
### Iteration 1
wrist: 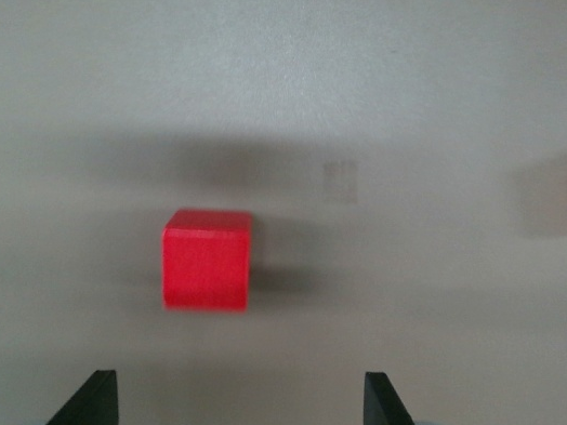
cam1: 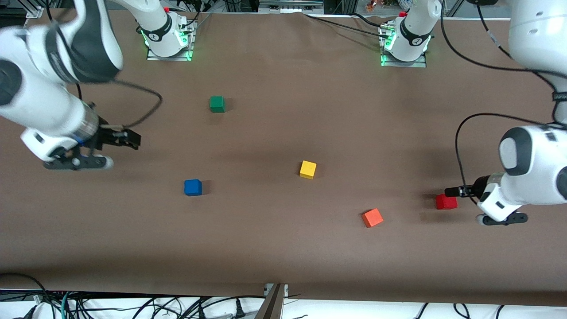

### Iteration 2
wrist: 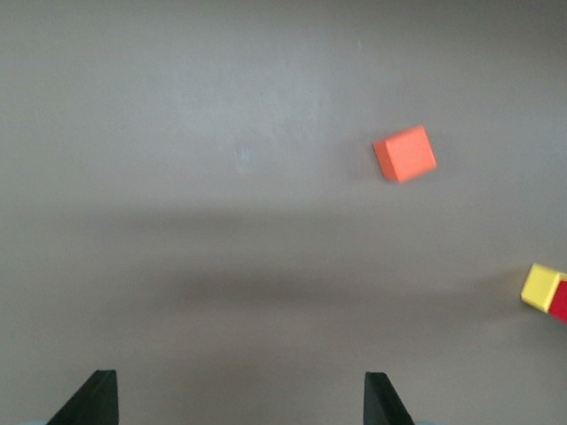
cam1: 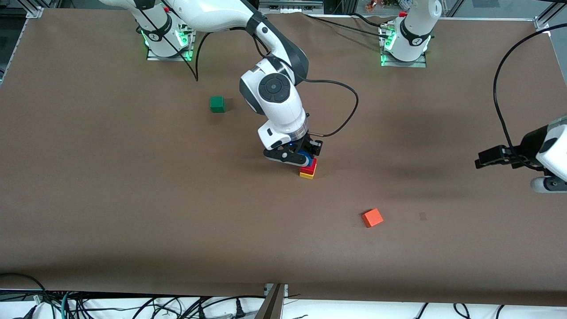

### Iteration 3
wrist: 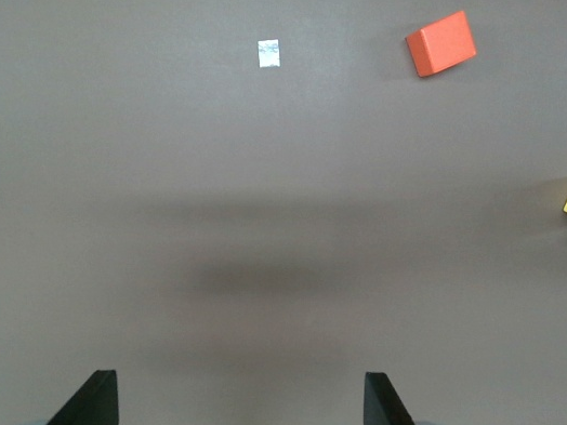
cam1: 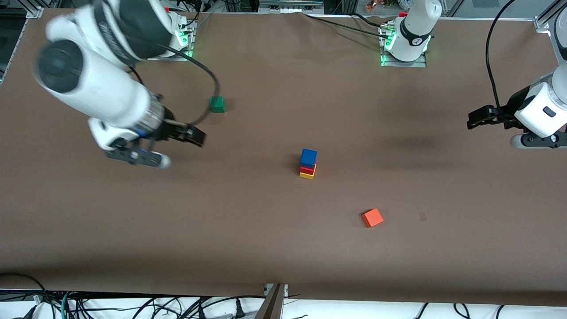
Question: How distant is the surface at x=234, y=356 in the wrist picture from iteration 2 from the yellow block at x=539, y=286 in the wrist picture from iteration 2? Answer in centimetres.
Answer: Approx. 41.5 centimeters.

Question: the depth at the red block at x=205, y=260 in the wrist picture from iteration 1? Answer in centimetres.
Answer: Approx. 24.1 centimeters.

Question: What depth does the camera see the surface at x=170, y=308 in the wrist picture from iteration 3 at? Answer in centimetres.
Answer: Approx. 56.5 centimeters.

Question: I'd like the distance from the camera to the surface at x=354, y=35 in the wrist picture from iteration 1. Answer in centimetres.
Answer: Approx. 25.9 centimeters.

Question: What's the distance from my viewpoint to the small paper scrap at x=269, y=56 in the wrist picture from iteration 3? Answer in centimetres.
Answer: Approx. 49.5 centimeters.

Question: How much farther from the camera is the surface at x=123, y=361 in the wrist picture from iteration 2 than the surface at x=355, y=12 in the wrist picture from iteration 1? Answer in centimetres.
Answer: 28.8 centimeters.

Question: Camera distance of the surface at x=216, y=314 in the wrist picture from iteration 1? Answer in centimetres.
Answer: Approx. 29.7 centimeters.

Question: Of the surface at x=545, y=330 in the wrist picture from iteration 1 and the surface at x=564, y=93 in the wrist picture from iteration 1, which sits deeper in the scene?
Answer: The surface at x=545, y=330 in the wrist picture from iteration 1.

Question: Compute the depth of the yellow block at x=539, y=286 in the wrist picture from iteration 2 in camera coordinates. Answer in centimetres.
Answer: Approx. 55.9 centimeters.

